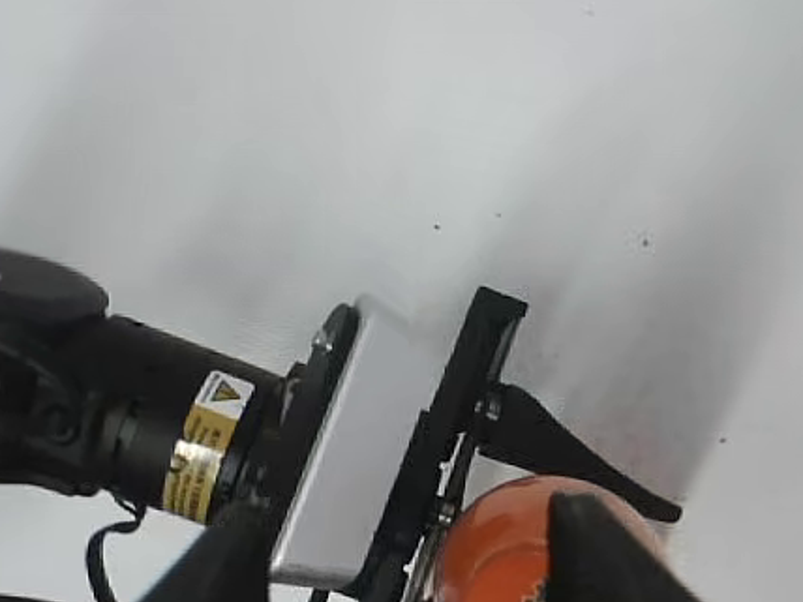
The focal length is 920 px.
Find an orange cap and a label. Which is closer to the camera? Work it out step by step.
Orange cap: pixel (492, 571), depth ~ 18.2 cm
Label: pixel (224, 396), depth ~ 28.5 cm
Compare the depths: 18.2 < 28.5
Answer: orange cap
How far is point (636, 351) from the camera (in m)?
0.41
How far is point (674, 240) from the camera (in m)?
0.41
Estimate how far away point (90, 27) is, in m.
0.48
